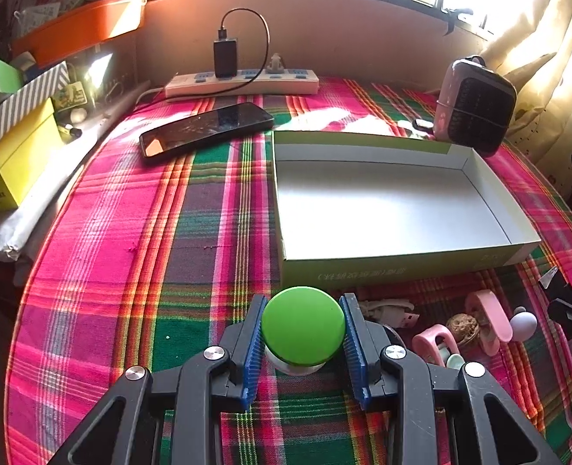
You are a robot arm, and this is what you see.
distance camera to the surface at (x=439, y=273)	17 centimetres
the surface at (x=313, y=290) depth (from camera)	10 centimetres
distance between the surface at (x=439, y=273) and the surface at (x=237, y=197)	17 centimetres
